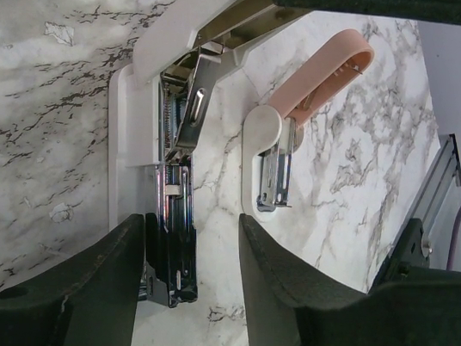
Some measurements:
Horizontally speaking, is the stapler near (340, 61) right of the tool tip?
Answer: Yes
